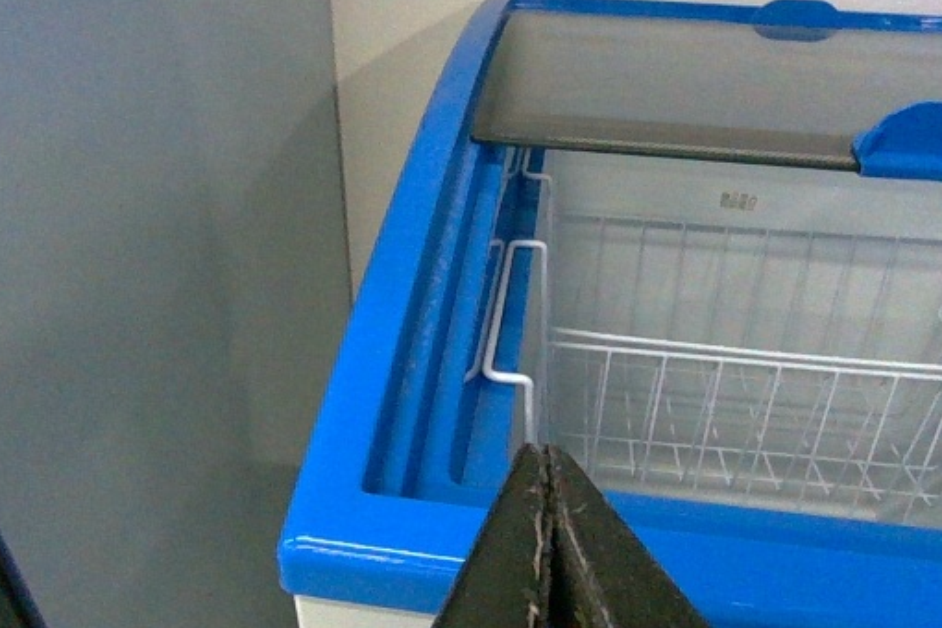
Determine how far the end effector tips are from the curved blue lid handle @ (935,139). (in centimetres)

About 36.9 cm

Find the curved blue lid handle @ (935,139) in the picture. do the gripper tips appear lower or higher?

Lower

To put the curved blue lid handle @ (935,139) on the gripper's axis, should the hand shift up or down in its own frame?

Down

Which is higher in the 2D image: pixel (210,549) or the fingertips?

The fingertips

